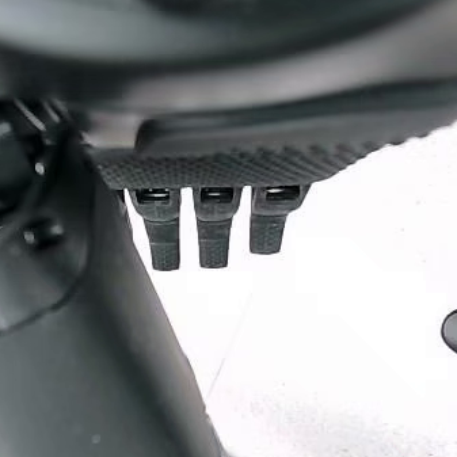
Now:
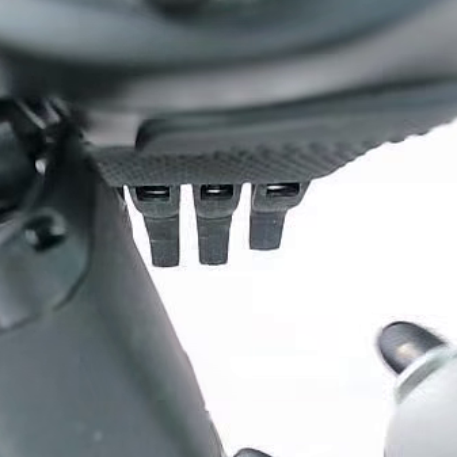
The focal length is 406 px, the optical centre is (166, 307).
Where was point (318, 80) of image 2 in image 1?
on the gripper
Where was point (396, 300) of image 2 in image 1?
[443, 290]
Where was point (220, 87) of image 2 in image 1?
on the gripper
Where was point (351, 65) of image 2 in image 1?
on the gripper
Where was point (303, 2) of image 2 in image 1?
on the gripper
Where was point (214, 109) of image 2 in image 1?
on the gripper
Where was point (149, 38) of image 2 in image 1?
on the gripper
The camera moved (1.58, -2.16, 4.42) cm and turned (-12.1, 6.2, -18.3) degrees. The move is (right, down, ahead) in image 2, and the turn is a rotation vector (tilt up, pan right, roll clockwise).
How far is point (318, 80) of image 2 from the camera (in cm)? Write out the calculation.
In image 1: it moves with the camera, so can't triangulate
Depth by eye ≈ 5.5 cm
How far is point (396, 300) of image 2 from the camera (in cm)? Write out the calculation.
In image 1: (443, 290)
Lens distortion: small
With the camera's turn undone = (443, 290) rotated by (12.1, -6.2, 18.3) degrees = (390, 285)
Disparity in y = 285 - 300 = -15 px
Pixels from centre = 285 - 307 = -22 px
Depth = (focal length * move down - pixels from centre * move ahead) / disparity = (406 * (-2.16) - (-22) * 4.42) / (-15) = (-876.96 - (-97.24)) / (-15) = -779.72 / (-15) = 52.0 cm
